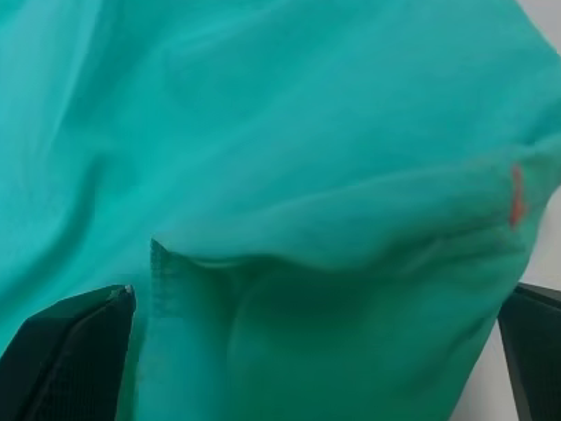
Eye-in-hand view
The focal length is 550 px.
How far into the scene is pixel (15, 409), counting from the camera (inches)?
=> Approximately 2.4 inches.
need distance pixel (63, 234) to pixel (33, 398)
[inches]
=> I'd say 2.3 inches.
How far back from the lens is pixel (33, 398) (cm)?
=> Roughly 6.3 centimeters.
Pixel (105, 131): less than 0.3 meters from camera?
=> yes
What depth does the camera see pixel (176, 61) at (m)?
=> Roughly 0.126 meters from the viewpoint.
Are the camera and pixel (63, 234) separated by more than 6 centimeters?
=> yes
